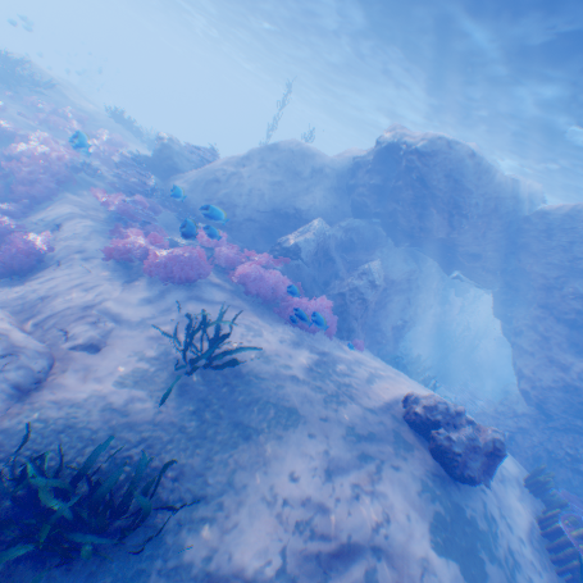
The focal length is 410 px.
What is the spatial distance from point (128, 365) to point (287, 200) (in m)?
8.64

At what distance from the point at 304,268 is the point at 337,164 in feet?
16.8

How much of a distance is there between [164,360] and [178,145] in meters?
11.0

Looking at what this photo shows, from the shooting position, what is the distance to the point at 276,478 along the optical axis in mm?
6007

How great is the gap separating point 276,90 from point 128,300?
50.6 metres

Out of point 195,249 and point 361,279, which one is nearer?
point 195,249

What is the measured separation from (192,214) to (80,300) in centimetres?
605

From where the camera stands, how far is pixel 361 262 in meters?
14.0

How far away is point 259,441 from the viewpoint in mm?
6388

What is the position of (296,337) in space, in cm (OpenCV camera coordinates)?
(15, 103, 968)

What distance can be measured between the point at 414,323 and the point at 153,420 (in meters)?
17.3

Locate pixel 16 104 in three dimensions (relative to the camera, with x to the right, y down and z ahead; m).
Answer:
(-11.91, -8.18, 17.83)

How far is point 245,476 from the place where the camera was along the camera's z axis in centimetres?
593

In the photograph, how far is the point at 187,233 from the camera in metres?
9.02

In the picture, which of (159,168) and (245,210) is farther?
(159,168)

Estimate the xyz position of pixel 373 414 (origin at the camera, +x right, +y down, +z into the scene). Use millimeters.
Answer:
(1555, 2261, 7819)

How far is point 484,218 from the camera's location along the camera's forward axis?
13146 mm

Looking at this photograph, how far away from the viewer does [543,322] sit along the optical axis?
1323cm

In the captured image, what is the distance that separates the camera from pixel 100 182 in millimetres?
14184

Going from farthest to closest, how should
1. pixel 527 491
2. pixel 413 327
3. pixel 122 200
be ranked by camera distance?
pixel 413 327 → pixel 122 200 → pixel 527 491

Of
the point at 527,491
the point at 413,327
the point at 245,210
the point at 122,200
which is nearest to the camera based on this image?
the point at 527,491

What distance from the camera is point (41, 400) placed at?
20.6 feet

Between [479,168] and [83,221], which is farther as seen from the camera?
[479,168]
